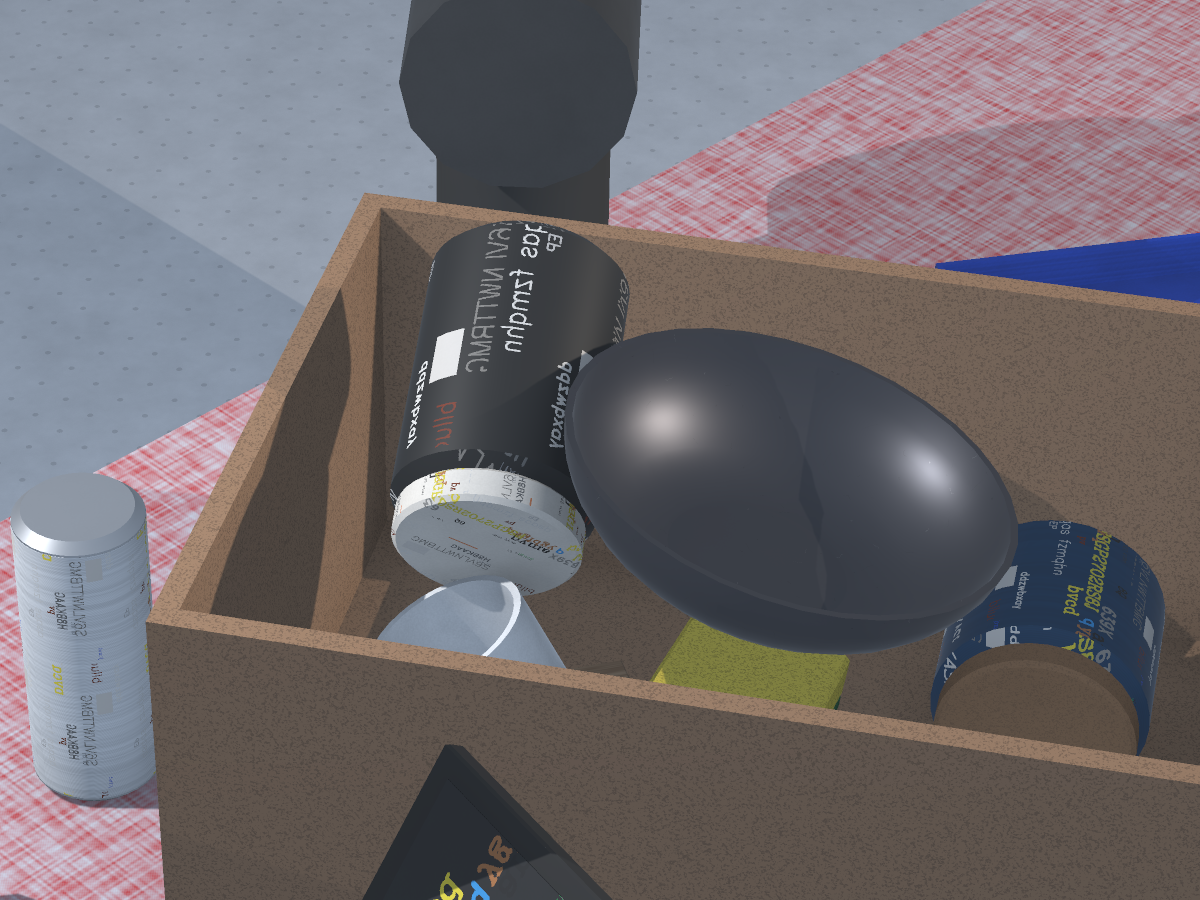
(1) what depth is the can located at (85, 633) at
Solution: 4.7 ft
(2) the depth at the bowl located at (785, 491)?
Solution: 4.7 ft
(3) Using depth, how far is the bowl located at (785, 491) from the jar located at (1058, 645)?
Solution: 0.4 ft
(4) I need to know: is the spot at pixel (558, 112) over 7 ft from the camera? (yes/no)
Solution: no
(5) Give me the range from the camera to the jar located at (1058, 645).
Solution: 4.7 ft
(6) Estimate how far from the lens the spot at pixel (620, 375) is.
Solution: 4.6 ft
(7) Say the depth of the spot at pixel (130, 697).
Solution: 4.8 ft
(8) What's the camera's distance to the spot at pixel (1164, 601)?
Solution: 5.1 ft
